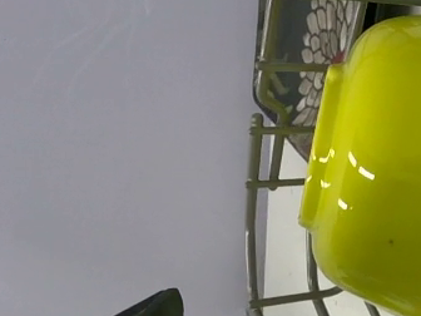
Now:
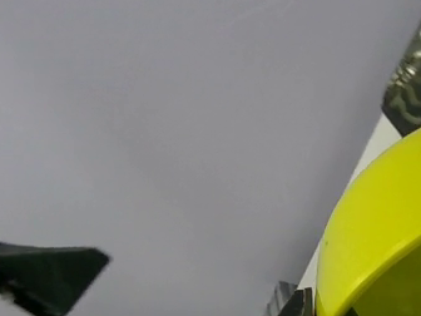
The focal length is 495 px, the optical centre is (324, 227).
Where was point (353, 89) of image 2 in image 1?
[238, 91]
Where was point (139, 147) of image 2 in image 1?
[44, 231]
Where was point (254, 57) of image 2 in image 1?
[120, 97]
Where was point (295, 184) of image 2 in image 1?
[220, 207]
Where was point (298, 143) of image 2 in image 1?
[205, 166]
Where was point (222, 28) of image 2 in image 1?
[72, 82]
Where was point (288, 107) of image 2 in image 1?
[178, 134]
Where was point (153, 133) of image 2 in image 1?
[52, 212]
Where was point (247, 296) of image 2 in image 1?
out of view
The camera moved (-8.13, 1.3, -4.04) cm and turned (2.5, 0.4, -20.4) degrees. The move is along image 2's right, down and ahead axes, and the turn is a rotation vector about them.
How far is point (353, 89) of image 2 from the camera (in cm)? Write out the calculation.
Match in image 1: (238, 91)
Lens distortion: small
Without the rotation = (238, 91) rotated by (-2.5, -0.4, 20.4) degrees = (284, 92)
Disparity in x = 284 - 353 = -69 px
Pixels from centre = 284 - 324 = -40 px
Depth = (focal length * move right - pixels from centre * move ahead) / disparity = (495 * (-8.13) - (-40) * (-4.04)) / (-69) = (-4024.35 - 161.6) / (-69) = -4185.95 / (-69) = 60.7 cm
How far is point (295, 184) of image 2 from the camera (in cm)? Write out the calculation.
Match in image 1: (220, 207)
Lens distortion: small
Without the rotation = (220, 207) rotated by (-2.5, -0.4, 20.4) degrees = (226, 193)
Disparity in x = 226 - 295 = -69 px
Pixels from centre = 226 - 324 = -98 px
Depth = (focal length * move right - pixels from centre * move ahead) / disparity = (495 * (-8.13) - (-98) * (-4.04)) / (-69) = (-4024.35 - 395.92) / (-69) = -4420.27 / (-69) = 64.1 cm
